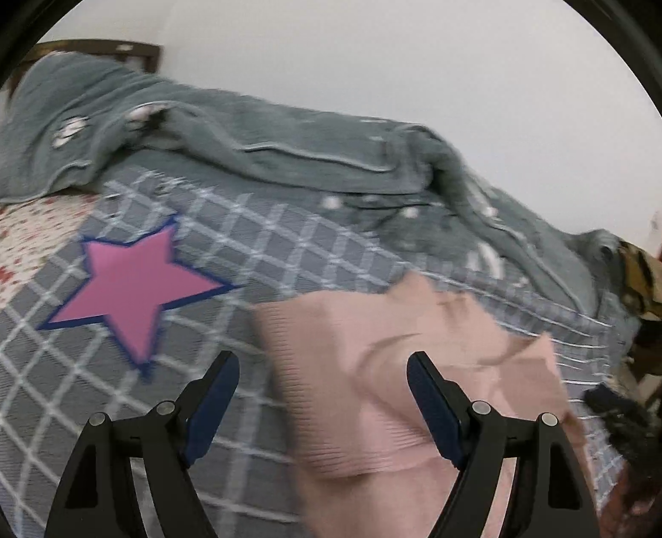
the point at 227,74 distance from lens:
597 millimeters
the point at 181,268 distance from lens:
212 millimeters
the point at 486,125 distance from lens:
586 millimeters
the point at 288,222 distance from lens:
298 millimeters
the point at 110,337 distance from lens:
135 millimeters
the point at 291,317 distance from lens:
212 millimeters
